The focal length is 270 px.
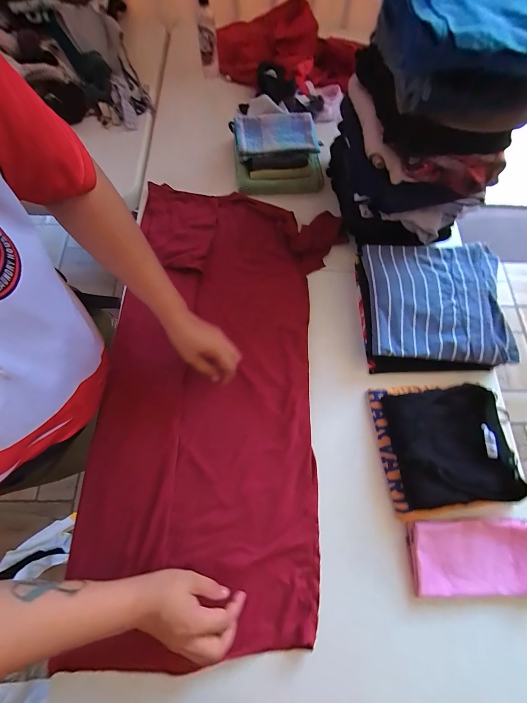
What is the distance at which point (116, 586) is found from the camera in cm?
32.0

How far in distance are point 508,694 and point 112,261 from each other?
81.9cm

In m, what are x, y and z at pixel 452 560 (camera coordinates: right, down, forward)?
(0.293, 0.325, 0.413)

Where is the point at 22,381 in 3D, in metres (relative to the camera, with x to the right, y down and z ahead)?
(-0.199, 0.025, 0.219)

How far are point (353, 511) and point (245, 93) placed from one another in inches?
42.02

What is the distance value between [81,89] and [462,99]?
0.857 metres

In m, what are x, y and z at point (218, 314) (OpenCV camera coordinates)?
(-0.092, -0.076, 0.541)

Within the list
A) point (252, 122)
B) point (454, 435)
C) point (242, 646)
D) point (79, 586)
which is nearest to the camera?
point (79, 586)

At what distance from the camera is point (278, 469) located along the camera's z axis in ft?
1.467

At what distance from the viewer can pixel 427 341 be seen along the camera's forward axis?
480 millimetres

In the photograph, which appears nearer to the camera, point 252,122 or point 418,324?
point 418,324

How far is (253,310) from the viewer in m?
0.546

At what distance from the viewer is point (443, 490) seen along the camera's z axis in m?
0.408

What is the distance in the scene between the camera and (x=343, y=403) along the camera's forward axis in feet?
1.732

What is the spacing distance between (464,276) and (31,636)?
793mm

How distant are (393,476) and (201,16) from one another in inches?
44.50

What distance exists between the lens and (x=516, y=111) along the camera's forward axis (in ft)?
1.197

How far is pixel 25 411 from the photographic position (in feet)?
0.761

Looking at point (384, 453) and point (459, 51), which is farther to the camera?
point (384, 453)

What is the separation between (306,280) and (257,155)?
307 millimetres

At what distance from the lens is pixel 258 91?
72.4cm

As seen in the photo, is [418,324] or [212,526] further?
[418,324]

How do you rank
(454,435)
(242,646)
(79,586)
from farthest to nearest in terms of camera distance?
(454,435) → (242,646) → (79,586)
